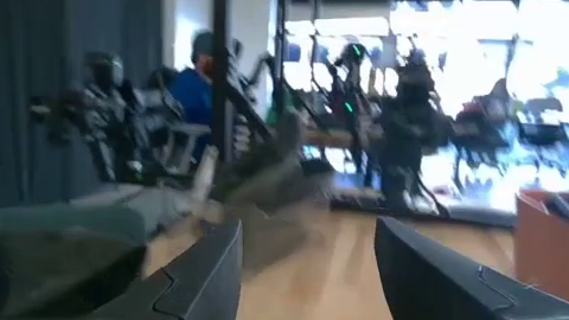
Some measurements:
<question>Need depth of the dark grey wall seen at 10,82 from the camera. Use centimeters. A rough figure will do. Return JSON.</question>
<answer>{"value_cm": 240}</answer>
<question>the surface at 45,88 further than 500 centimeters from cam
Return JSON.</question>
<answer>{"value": false}</answer>
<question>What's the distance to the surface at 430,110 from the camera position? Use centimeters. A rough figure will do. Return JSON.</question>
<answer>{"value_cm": 59}</answer>
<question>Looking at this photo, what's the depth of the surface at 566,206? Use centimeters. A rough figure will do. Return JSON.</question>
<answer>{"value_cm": 41}</answer>
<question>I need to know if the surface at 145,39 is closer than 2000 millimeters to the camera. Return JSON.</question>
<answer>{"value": false}</answer>
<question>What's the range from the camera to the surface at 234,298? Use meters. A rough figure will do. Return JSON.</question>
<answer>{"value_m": 0.09}</answer>
